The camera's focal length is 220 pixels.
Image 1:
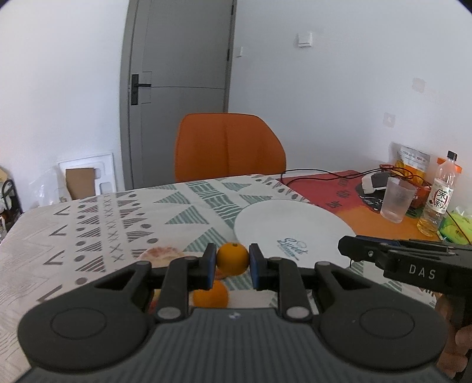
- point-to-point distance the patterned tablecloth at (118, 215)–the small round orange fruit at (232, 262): 34.6 centimetres.
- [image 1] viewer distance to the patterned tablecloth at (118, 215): 39.0 centimetres.
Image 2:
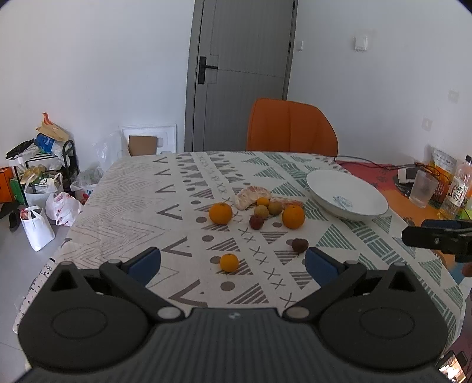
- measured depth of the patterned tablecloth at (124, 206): 37.2 centimetres.
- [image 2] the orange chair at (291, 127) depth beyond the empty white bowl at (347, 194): 48.4 centimetres.
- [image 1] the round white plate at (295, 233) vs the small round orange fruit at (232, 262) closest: The small round orange fruit.
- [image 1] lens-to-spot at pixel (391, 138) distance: 67.4 centimetres.
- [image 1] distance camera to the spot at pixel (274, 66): 117.6 centimetres.
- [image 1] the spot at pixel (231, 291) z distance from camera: 26.0 centimetres.
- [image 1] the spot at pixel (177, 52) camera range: 135.5 centimetres.
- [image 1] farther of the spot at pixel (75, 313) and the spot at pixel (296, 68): The spot at pixel (296, 68).
